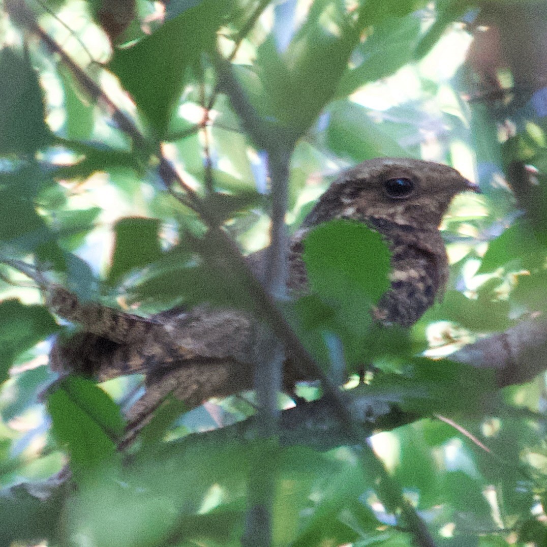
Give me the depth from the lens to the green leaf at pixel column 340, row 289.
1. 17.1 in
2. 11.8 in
1
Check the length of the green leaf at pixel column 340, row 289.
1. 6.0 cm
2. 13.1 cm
1
